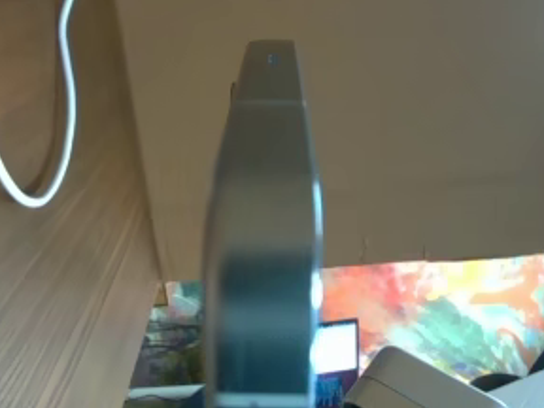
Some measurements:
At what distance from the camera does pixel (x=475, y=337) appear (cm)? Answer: 268.3 cm
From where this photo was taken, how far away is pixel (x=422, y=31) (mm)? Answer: 850 mm
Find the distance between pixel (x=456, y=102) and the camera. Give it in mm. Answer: 892 mm
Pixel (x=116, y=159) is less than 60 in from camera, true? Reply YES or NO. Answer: YES
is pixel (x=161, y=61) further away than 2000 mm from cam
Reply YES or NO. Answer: NO
